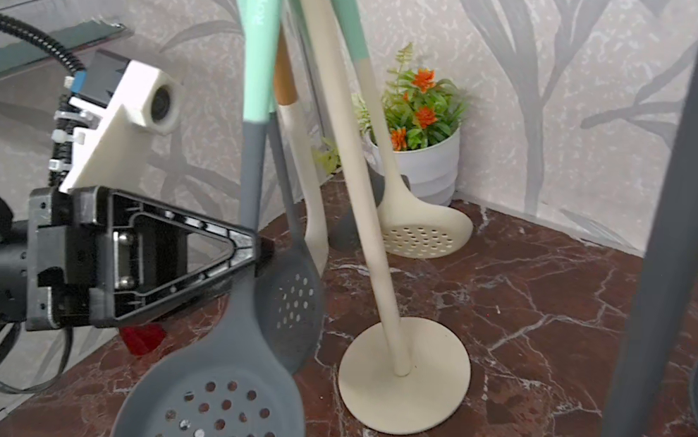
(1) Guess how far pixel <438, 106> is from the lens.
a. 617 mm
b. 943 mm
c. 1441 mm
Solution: a
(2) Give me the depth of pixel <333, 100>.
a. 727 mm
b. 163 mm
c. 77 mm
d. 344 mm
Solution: d
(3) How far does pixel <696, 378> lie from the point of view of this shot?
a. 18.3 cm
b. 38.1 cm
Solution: b
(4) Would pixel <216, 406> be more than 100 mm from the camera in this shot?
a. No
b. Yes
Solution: b
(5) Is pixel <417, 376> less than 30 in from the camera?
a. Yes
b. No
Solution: a
